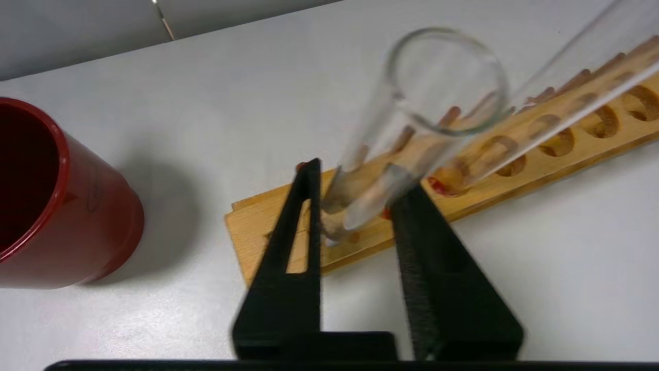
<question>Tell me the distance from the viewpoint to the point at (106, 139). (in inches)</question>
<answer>That's 9.4 in.</answer>
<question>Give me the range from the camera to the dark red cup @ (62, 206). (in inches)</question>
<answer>5.7 in from the camera.</answer>
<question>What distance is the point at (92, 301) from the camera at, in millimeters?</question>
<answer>Close to 203 mm.</answer>
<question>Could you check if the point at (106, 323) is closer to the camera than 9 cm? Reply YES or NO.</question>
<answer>NO</answer>
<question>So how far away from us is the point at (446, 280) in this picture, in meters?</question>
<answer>About 0.078 m.</answer>
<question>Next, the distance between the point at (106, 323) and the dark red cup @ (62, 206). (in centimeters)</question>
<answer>Looks like 9.6 cm.</answer>
